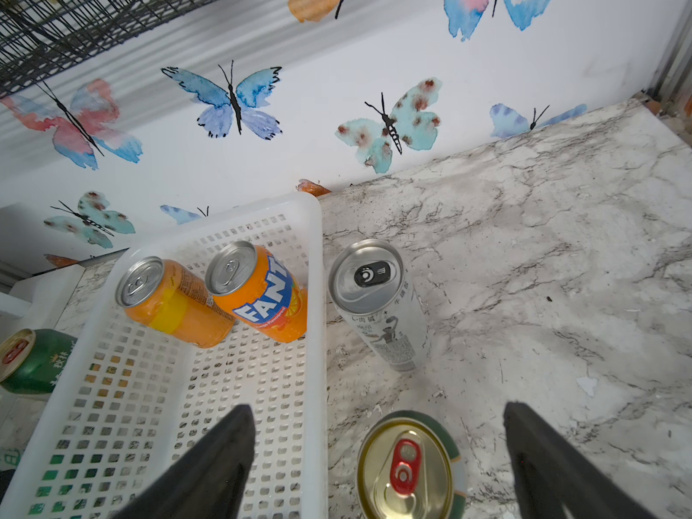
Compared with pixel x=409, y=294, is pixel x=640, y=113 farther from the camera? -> yes
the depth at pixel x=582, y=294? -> roughly 268 millimetres
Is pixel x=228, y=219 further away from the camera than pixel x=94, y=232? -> no
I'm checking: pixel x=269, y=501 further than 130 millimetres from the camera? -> yes
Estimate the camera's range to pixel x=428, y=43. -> roughly 333 millimetres
